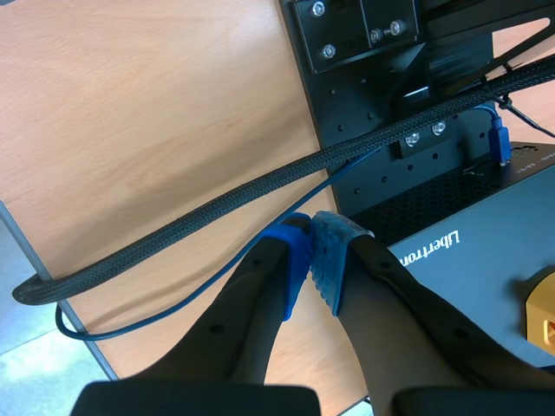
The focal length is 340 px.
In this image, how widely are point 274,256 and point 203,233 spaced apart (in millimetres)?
192

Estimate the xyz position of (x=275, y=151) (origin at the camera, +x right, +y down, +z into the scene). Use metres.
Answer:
(-0.004, -0.052, 0.281)

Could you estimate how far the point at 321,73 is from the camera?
0.27 metres

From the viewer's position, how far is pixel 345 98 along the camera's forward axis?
0.923ft

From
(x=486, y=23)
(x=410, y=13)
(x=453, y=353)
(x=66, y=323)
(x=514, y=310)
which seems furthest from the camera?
(x=514, y=310)

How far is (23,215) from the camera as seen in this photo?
0.23m

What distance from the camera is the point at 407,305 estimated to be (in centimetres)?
7.5

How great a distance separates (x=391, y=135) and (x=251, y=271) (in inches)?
7.71

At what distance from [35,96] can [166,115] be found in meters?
0.08

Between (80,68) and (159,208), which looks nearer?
(80,68)

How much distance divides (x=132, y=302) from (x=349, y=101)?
0.24m

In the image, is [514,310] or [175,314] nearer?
[175,314]

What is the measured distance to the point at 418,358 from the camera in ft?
0.23

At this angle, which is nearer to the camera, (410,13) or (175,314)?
(410,13)

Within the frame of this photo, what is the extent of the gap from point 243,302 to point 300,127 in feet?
0.74

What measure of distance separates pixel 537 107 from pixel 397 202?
22.4 cm

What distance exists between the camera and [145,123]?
24.4 centimetres

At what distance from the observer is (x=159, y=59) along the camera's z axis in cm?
23.6

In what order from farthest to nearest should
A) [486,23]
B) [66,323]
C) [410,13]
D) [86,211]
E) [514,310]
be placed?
[514,310] > [66,323] > [86,211] > [410,13] > [486,23]

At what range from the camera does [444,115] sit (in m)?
0.23

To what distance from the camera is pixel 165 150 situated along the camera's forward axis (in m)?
0.25

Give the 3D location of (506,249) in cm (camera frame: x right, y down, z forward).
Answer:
(19.4, 3.0, 29.0)

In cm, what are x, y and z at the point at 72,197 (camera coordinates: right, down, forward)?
(-14.8, -1.2, 24.1)
